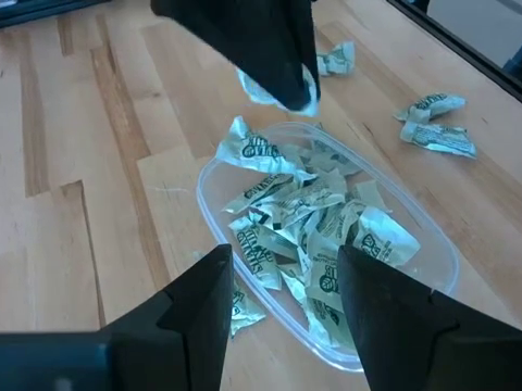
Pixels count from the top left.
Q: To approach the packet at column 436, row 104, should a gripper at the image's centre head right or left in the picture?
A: right
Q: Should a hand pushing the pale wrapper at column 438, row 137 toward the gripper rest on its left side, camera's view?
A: no
